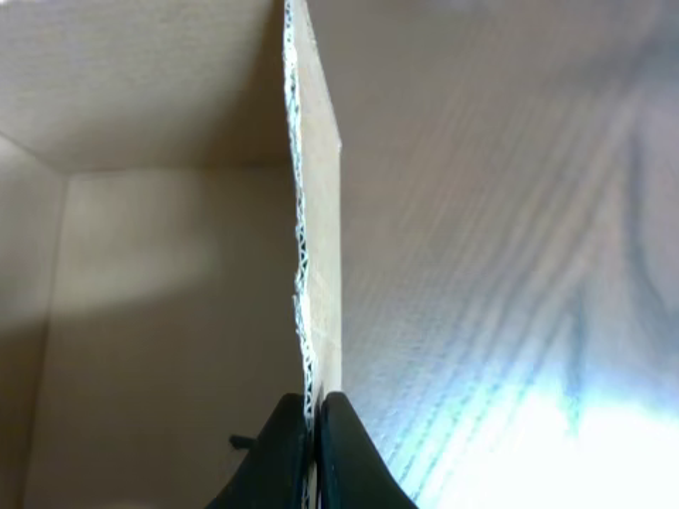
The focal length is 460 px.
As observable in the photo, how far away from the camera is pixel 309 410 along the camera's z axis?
80 mm

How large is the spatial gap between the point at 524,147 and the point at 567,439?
0.131 metres

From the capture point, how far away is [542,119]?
0.753ft

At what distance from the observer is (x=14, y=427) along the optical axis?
18.8 centimetres

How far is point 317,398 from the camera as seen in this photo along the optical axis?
3.47 inches

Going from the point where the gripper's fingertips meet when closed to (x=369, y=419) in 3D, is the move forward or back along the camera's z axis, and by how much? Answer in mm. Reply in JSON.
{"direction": "forward", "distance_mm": 96}

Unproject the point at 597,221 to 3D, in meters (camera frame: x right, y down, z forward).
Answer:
(0.118, -0.015, 0.217)

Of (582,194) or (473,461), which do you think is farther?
(582,194)

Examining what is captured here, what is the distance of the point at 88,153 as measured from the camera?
0.200m

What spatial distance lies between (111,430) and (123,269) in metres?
0.071

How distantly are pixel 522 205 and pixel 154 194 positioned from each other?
0.565 feet

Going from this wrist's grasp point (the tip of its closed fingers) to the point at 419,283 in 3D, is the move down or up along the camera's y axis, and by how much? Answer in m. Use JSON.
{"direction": "up", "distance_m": 0.021}

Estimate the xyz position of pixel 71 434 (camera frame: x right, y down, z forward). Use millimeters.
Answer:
(-117, 79, 192)

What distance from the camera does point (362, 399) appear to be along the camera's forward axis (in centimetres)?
19.2

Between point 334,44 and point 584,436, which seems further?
point 334,44

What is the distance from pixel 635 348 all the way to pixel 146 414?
211mm

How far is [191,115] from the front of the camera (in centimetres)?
17.3

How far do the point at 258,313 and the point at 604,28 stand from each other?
22.8 cm

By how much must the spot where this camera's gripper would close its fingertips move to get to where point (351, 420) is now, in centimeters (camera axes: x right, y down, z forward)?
(0.9, -0.5, -1.6)

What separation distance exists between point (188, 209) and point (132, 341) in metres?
0.065

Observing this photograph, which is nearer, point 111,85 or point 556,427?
point 111,85

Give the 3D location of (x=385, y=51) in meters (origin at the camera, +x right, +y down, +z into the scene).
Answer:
(0.023, -0.103, 0.236)

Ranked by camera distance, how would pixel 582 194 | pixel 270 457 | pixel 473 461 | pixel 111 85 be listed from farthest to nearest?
pixel 582 194 → pixel 473 461 → pixel 111 85 → pixel 270 457

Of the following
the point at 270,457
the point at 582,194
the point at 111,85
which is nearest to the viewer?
the point at 270,457

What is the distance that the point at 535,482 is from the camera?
0.615 feet

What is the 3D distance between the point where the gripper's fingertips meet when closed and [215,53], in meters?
0.108

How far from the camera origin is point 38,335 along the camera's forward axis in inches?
7.87
